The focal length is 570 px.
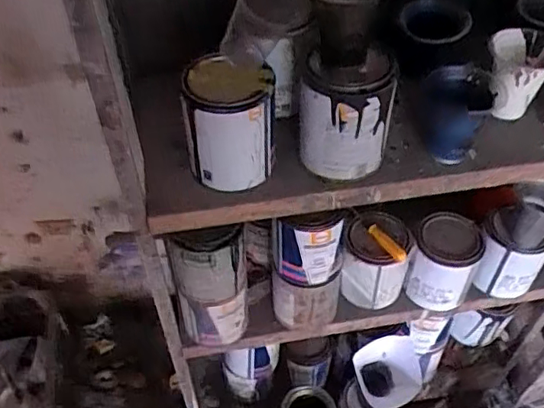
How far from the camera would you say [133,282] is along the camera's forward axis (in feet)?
4.48

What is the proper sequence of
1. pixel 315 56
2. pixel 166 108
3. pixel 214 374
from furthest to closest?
pixel 214 374 → pixel 166 108 → pixel 315 56

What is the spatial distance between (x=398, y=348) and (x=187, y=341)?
391mm

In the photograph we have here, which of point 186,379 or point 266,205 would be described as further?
point 186,379

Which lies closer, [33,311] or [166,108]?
[166,108]

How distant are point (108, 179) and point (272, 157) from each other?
445 mm

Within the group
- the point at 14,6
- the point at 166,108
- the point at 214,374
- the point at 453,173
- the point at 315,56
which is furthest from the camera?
the point at 214,374

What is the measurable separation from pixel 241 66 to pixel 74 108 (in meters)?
0.32

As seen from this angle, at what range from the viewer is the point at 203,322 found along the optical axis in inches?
35.66

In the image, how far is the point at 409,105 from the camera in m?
0.80

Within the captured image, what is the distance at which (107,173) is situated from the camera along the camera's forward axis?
1040 mm

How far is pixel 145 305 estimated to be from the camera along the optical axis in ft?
4.84

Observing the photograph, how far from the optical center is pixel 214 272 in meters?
0.78

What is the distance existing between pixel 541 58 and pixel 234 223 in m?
0.47

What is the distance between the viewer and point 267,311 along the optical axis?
1.05 m

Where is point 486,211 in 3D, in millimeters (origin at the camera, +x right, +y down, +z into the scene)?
(354, 12, 964)

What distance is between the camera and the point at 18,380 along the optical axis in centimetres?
126.2

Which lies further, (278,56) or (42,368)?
(42,368)

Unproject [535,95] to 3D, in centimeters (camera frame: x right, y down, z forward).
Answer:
(35.9, -14.8, 79.7)

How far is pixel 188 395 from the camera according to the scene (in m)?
1.16

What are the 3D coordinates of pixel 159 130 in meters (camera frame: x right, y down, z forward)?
(-0.169, -0.110, 0.852)

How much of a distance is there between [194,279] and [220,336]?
17.3 centimetres

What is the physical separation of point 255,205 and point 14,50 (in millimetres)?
386
